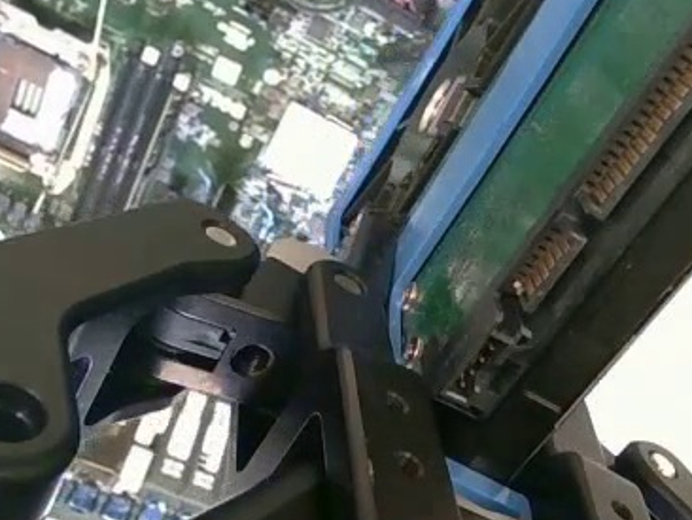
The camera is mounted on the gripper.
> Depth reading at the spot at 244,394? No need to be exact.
~4 inches
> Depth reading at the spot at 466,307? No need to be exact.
~4 inches
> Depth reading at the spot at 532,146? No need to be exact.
~4 inches
